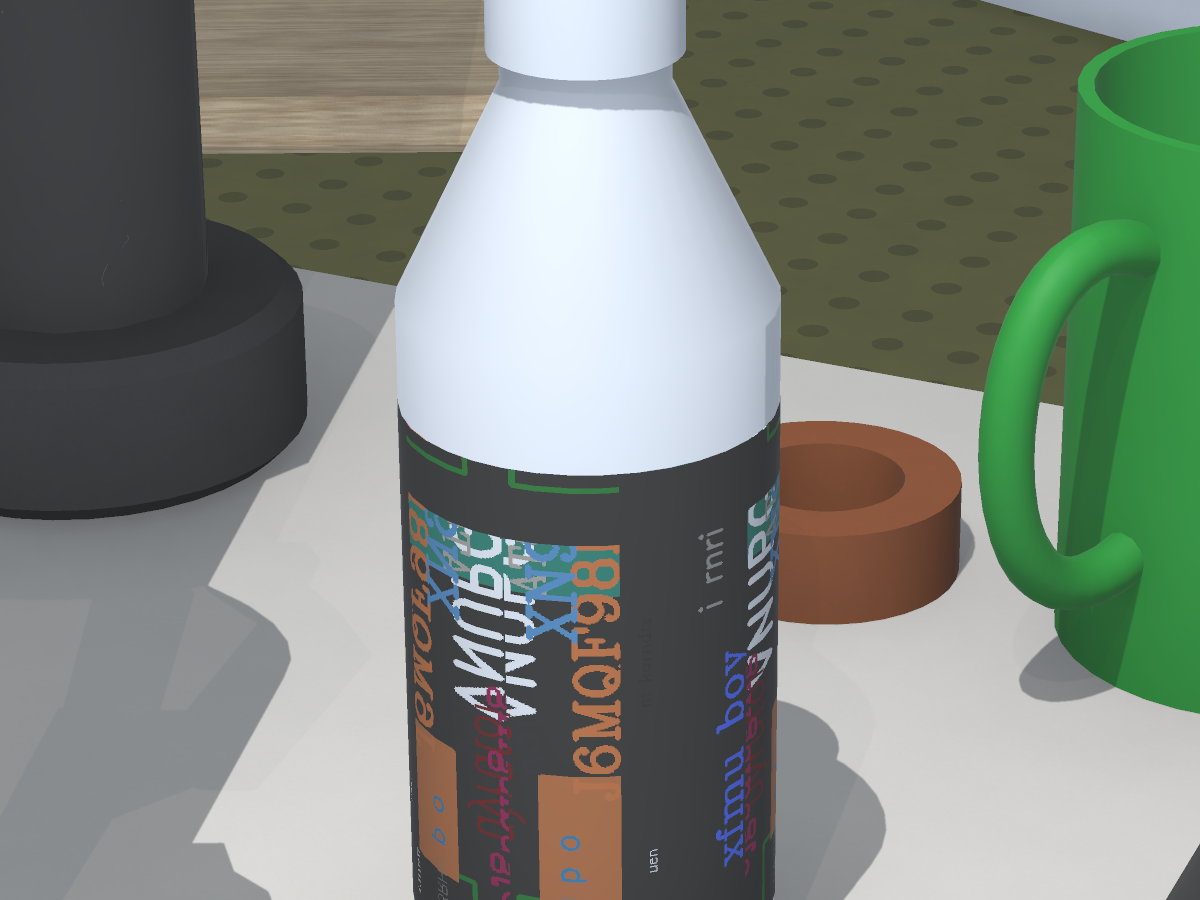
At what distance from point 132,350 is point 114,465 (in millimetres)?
24

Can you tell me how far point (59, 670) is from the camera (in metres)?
0.74

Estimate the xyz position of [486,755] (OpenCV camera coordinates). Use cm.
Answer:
(-1.8, 4.7, 60.5)

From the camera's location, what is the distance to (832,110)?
3.30 meters

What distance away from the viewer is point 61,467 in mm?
797

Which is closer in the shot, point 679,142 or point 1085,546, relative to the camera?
point 679,142

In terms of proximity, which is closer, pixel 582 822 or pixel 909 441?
pixel 582 822

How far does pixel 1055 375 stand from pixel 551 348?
223.7 centimetres

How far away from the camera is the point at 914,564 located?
76.1 cm

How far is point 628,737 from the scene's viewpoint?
0.60m

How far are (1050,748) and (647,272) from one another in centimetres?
17.8

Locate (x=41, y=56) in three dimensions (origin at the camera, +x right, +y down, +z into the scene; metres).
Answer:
(-0.111, -0.078, 0.781)

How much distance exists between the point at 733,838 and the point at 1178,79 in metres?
0.20

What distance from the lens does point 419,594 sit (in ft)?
1.99

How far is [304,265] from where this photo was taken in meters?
2.99

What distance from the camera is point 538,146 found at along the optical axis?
1.885ft
